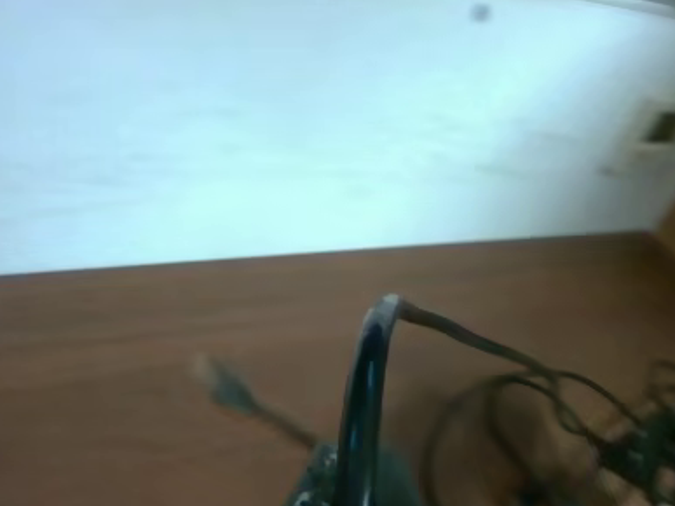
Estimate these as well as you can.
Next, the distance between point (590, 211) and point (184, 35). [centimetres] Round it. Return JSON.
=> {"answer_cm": 70}
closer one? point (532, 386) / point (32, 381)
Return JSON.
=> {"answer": "point (32, 381)"}
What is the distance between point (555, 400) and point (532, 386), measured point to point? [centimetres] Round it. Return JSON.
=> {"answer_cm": 3}
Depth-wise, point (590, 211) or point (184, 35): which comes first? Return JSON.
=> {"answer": "point (184, 35)"}
